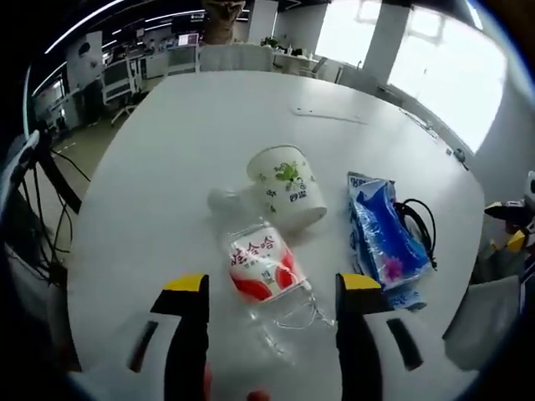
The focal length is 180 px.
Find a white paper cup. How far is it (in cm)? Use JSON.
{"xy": [287, 188], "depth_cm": 17.1}
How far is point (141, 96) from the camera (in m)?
2.10
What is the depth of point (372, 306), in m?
0.06
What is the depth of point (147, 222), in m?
0.17
